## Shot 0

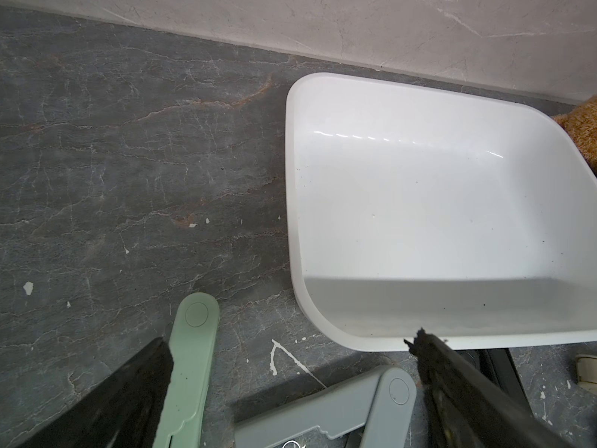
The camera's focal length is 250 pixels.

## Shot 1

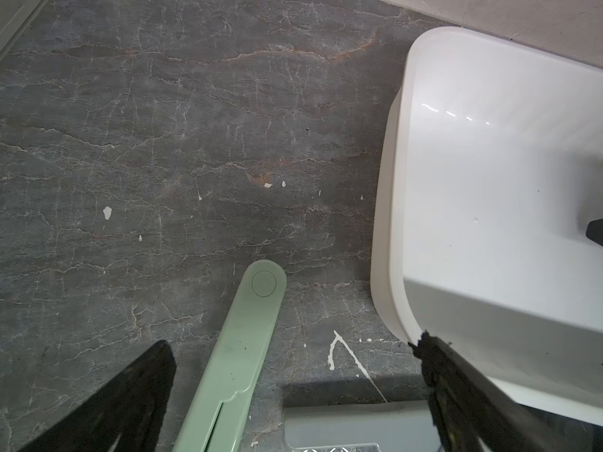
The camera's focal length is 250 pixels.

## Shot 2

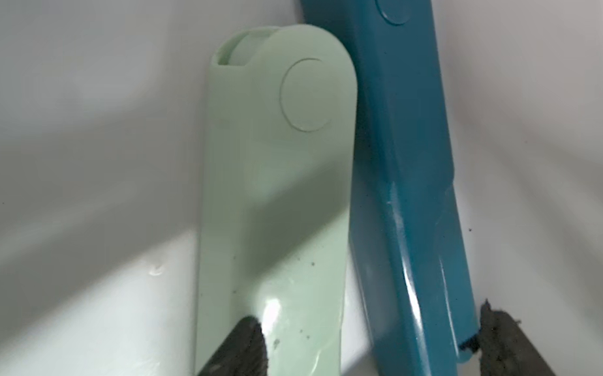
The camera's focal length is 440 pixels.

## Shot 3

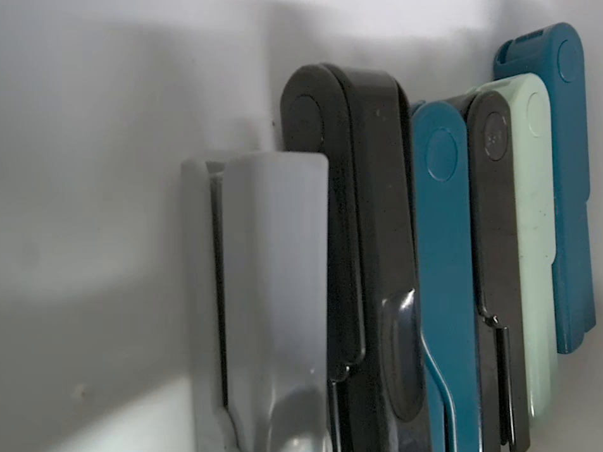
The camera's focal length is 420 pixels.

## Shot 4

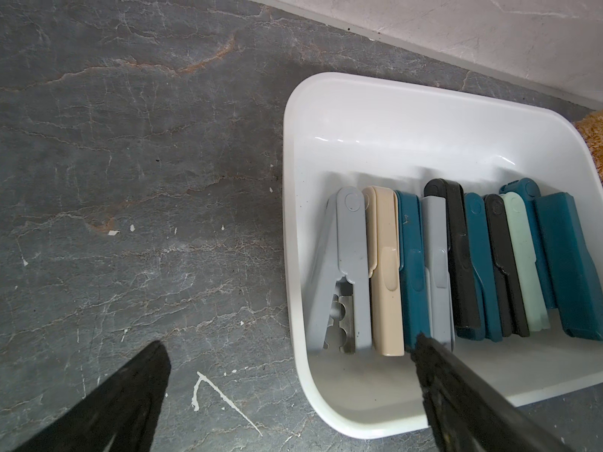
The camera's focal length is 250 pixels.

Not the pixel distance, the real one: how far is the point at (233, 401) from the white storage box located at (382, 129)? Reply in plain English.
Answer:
The vector from the point at (233, 401) to the white storage box located at (382, 129) has a length of 10.9 inches.
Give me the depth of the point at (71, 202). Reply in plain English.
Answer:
Measured from the camera, the point at (71, 202) is 7.8 inches away.
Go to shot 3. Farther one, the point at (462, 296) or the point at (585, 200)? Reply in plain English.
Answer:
Out of the point at (462, 296) and the point at (585, 200), the one further from the camera is the point at (585, 200).
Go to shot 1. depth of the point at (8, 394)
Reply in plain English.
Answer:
The point at (8, 394) has a depth from the camera of 6.4 inches.
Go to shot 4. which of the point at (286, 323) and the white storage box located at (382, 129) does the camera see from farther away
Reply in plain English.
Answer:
Of the point at (286, 323) and the white storage box located at (382, 129), the one sitting further away is the white storage box located at (382, 129).
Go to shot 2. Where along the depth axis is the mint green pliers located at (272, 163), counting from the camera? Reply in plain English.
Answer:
The mint green pliers located at (272, 163) are at a depth of 3.8 inches.
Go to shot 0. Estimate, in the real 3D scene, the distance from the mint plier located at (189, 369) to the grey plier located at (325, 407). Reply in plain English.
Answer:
A straight line from the mint plier located at (189, 369) to the grey plier located at (325, 407) would be 4.0 inches long.
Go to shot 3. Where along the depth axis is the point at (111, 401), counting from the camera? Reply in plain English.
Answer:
The camera depth at the point at (111, 401) is 4.0 inches.
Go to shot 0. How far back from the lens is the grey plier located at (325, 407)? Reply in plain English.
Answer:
The camera's distance to the grey plier located at (325, 407) comes out to 7.5 inches.
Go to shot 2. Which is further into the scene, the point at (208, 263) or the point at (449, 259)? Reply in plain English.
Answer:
Of the two, the point at (208, 263) and the point at (449, 259), the farther is the point at (449, 259).
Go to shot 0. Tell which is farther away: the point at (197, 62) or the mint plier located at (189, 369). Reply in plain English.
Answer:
Of the point at (197, 62) and the mint plier located at (189, 369), the one farther from the camera is the point at (197, 62).
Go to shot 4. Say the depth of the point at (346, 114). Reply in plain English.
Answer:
The point at (346, 114) appears at a camera distance of 9.6 inches.
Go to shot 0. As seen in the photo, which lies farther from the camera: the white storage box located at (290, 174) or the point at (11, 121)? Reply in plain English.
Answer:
Seen from the camera, of the white storage box located at (290, 174) and the point at (11, 121) the further one is the point at (11, 121).
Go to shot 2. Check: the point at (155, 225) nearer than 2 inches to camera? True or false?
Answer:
false
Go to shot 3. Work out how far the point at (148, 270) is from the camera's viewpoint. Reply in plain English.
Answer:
From where the picture was taken, the point at (148, 270) is about 4.2 inches away.
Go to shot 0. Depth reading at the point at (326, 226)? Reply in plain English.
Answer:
Along the camera's viewing axis, the point at (326, 226) is 10.5 inches out.
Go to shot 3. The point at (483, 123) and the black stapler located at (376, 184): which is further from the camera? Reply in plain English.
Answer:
Between the point at (483, 123) and the black stapler located at (376, 184), the greater distance from the camera belongs to the point at (483, 123).
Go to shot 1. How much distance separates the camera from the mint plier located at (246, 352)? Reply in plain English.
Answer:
From where the picture was taken, the mint plier located at (246, 352) is about 6.4 inches away.
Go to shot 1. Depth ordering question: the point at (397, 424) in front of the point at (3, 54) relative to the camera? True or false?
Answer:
true
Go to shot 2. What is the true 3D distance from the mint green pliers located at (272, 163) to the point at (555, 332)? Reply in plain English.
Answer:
The vector from the mint green pliers located at (272, 163) to the point at (555, 332) has a length of 4.2 inches.
